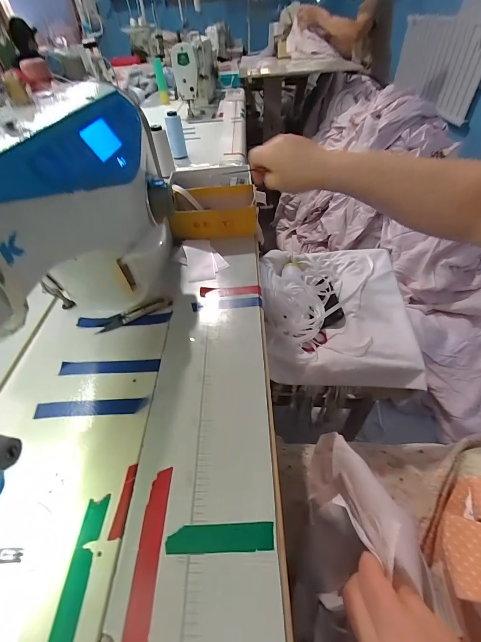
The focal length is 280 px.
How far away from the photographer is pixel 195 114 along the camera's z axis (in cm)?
120.2

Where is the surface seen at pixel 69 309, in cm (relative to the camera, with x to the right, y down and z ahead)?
(-24.0, -1.6, 39.9)

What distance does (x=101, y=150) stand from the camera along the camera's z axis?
0.865ft

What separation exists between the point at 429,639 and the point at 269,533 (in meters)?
0.120

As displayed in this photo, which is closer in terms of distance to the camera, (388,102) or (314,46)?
(388,102)

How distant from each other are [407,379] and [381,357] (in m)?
0.060

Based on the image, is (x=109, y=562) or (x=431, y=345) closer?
(x=109, y=562)

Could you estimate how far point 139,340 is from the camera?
35.2 centimetres

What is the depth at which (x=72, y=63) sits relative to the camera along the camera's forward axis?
1.619 metres

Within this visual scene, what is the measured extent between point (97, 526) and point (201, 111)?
142.3 centimetres

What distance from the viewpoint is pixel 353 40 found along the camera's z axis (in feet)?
5.259

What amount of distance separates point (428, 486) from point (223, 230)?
451 mm

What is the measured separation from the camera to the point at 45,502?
24.0 cm

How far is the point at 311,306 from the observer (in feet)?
2.282

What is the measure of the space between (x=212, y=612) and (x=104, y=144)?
385 mm

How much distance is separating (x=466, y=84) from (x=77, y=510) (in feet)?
9.555

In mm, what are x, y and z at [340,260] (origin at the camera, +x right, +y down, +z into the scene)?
(263, -159, 751)

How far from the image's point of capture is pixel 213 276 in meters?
0.424

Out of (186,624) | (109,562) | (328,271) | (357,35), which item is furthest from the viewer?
(357,35)

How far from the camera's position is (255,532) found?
21.4 centimetres

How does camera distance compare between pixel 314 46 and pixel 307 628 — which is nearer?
pixel 307 628

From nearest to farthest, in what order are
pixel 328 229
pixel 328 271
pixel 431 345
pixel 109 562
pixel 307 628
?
pixel 109 562 < pixel 307 628 < pixel 328 271 < pixel 431 345 < pixel 328 229

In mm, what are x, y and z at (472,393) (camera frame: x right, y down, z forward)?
(781, 245, 958)
